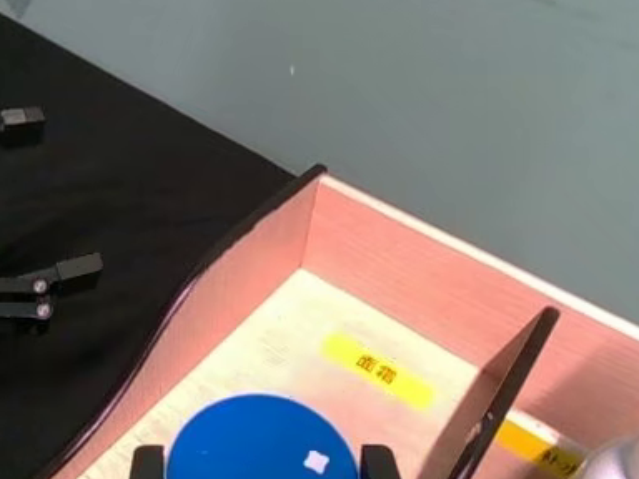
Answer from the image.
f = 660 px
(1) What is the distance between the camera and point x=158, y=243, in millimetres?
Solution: 436 millimetres
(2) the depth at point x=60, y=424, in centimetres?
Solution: 32.1 centimetres
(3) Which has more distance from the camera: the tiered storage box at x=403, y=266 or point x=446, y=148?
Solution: point x=446, y=148
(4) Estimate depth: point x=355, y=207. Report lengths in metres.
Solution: 0.282 metres
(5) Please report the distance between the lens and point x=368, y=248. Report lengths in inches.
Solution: 11.4 inches
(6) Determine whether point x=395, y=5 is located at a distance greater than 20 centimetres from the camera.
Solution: yes
